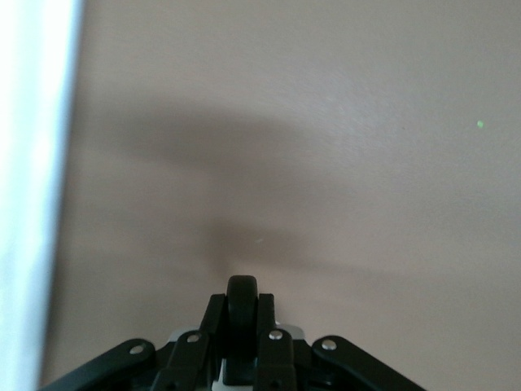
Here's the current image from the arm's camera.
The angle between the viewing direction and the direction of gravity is 13 deg.
